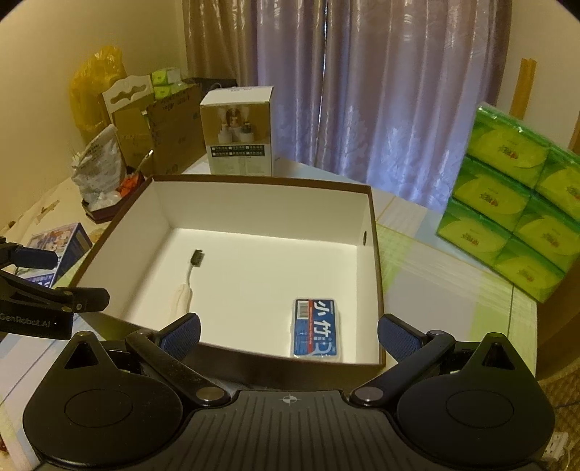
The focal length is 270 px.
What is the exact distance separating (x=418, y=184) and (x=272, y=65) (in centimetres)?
102.5

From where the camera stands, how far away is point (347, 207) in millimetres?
379

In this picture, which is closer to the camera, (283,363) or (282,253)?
(283,363)

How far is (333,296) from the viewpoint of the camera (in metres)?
0.372

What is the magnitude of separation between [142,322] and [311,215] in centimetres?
29.4

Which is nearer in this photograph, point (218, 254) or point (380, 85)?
point (218, 254)

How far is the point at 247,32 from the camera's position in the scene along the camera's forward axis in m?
1.106

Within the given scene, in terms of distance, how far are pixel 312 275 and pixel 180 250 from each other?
0.728 feet

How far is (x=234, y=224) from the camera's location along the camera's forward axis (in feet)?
1.444

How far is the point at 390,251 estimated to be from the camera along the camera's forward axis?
1.410ft

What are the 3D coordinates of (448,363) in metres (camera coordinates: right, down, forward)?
(0.055, 0.039, 0.076)

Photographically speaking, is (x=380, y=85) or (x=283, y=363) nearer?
(x=283, y=363)

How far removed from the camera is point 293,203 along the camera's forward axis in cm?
38.9

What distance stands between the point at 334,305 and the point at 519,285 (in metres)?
0.357

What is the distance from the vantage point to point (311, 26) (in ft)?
3.225

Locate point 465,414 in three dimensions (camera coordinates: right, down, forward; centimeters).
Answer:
(3.9, 3.6, 4.2)

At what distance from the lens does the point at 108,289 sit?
1.017 feet

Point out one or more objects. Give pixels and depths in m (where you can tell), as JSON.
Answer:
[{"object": "blue-labelled clear case", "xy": [317, 328]}, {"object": "tall product carton", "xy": [239, 132], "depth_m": 0.476}]
